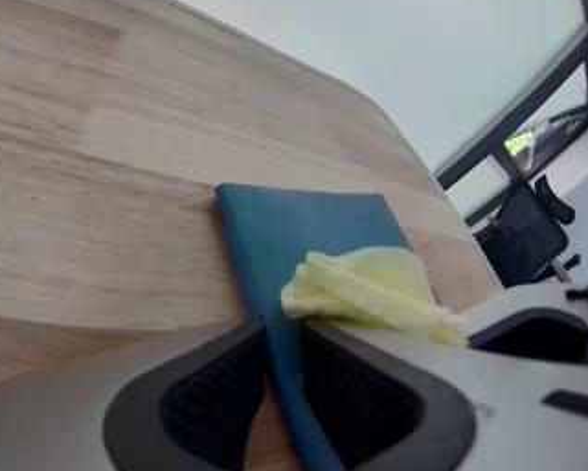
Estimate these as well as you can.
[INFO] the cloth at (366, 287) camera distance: 10.2 centimeters
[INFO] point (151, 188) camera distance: 12.2 centimeters
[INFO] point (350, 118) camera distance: 37.1 centimeters
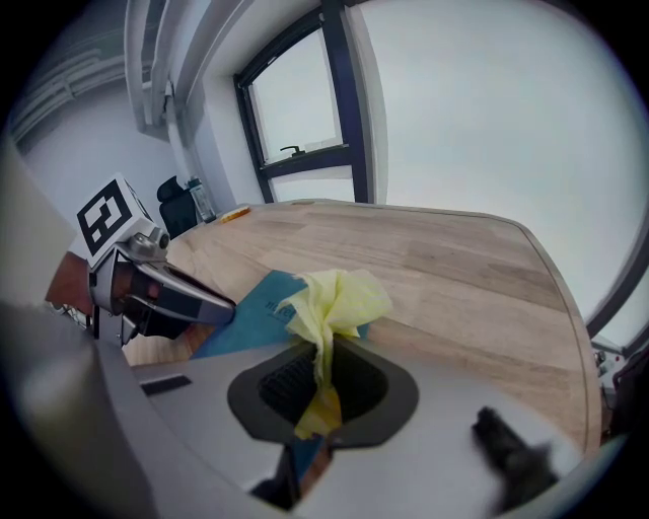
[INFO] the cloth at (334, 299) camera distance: 10.8 centimeters
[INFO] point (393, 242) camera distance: 23.4 centimeters
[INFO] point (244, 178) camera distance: 107.8 centimeters
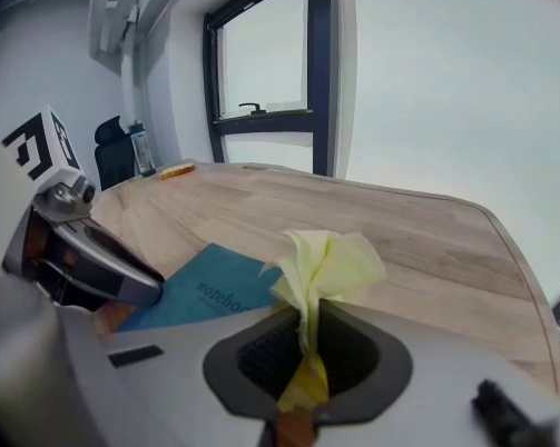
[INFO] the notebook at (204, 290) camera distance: 14.7 centimeters
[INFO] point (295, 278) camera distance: 9.9 centimeters
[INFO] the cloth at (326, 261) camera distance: 10.3 centimeters
